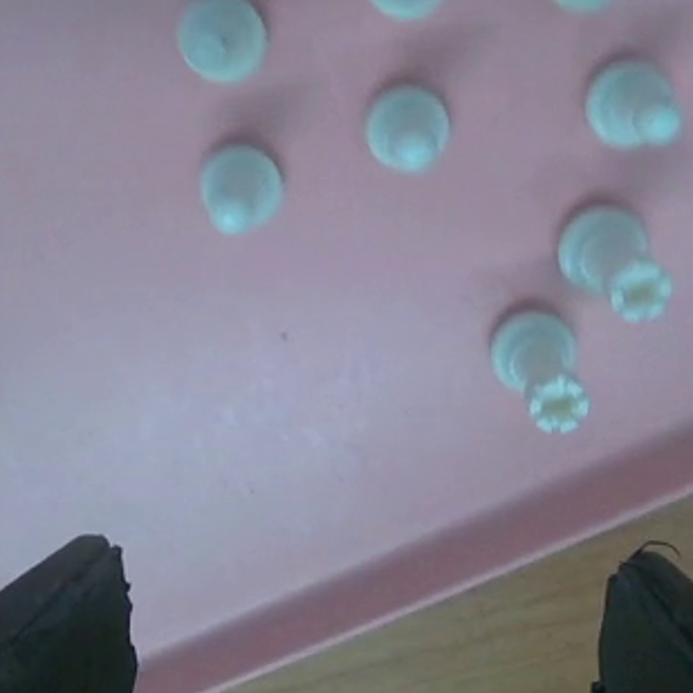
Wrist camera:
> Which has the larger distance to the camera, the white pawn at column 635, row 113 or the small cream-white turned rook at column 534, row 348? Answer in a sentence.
That would be the small cream-white turned rook.
